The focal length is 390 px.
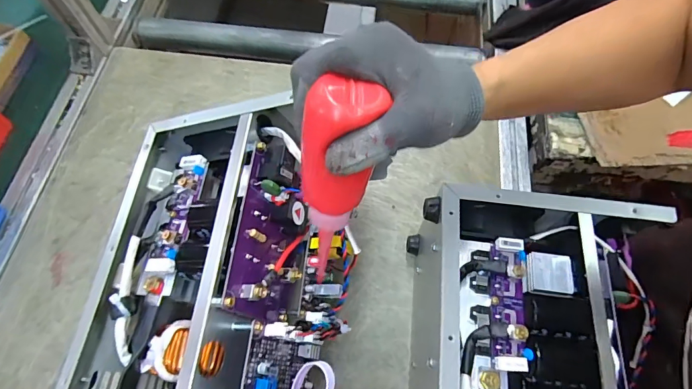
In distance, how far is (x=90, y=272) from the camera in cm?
46.2

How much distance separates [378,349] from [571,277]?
21.3 cm

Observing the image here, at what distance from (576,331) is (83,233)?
0.55 meters

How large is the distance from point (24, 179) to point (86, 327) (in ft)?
1.08

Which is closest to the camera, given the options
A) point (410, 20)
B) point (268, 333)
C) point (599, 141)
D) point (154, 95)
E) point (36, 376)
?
point (268, 333)

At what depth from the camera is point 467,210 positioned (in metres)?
0.38

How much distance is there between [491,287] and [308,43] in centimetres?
49.0

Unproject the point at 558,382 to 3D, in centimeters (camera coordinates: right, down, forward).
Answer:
(16.7, 14.8, 30.7)

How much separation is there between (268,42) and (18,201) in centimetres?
42.5

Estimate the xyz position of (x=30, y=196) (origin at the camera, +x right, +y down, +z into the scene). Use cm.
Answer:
(-41.9, 0.2, 51.9)

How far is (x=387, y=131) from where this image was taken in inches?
8.40

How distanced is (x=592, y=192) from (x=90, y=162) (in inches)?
30.22

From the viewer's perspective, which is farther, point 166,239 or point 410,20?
point 410,20

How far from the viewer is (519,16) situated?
0.61 metres

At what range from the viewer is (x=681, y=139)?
531mm

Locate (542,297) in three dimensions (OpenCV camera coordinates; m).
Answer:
(0.167, 0.088, 0.333)

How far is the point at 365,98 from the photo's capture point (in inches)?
8.55

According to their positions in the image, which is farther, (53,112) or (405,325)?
(53,112)

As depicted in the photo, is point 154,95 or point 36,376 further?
point 154,95

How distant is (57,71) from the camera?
594 mm

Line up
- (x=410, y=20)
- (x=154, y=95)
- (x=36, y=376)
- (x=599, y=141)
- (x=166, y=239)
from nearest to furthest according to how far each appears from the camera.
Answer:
(x=166, y=239) → (x=36, y=376) → (x=599, y=141) → (x=154, y=95) → (x=410, y=20)

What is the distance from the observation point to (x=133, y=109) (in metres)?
0.57

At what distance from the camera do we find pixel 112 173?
53.1cm
